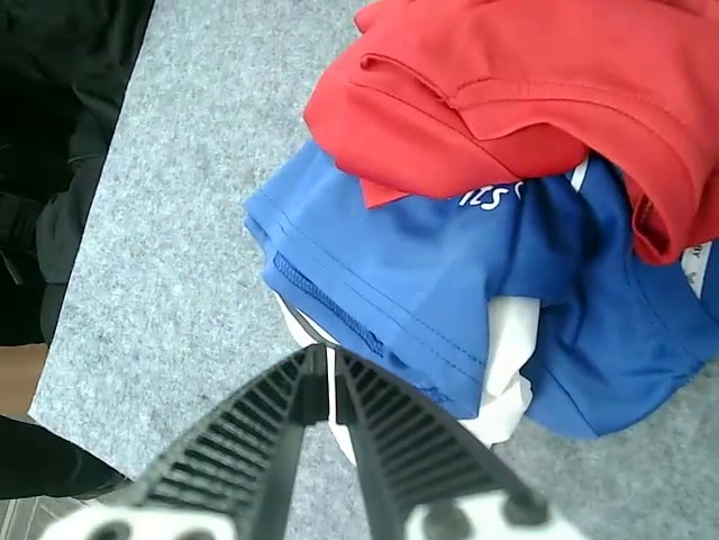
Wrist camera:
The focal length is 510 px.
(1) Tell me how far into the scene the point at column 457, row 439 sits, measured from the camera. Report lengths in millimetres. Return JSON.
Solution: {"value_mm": 95}
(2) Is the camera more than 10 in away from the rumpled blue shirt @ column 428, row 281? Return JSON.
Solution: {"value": false}
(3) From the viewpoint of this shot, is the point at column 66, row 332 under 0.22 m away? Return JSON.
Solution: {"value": false}
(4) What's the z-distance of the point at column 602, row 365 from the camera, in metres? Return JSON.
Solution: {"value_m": 0.253}
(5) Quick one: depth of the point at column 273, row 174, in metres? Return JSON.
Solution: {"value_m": 0.334}
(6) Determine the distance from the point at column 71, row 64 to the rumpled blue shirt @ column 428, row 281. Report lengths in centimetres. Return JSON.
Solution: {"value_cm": 49.5}
